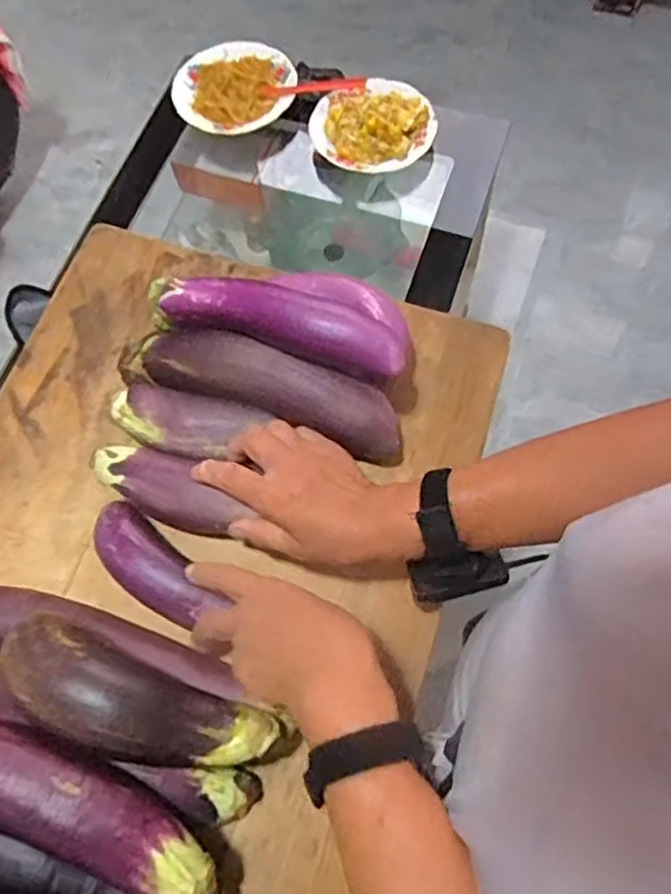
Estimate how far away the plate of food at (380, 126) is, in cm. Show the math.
Endpoints: (307, 126), (437, 126)
Actual size ~ 20.9 cm
Size in pixels = 437 - 307 = 130 px
Focal length ~ 710 px
Distance = focal length * actual size / size in pixels = 710 * 20.9 / 130 = 114.1 cm
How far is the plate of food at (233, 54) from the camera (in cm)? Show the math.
Endpoints: (171, 84), (297, 83)
Actual size ~ 20.6 cm
Size in pixels = sqrt((297 - 171)**2 + (84 - 83)**2) = 126 px
Distance = focal length * actual size / size in pixels = 710 * 20.6 / 126 = 116.1 cm
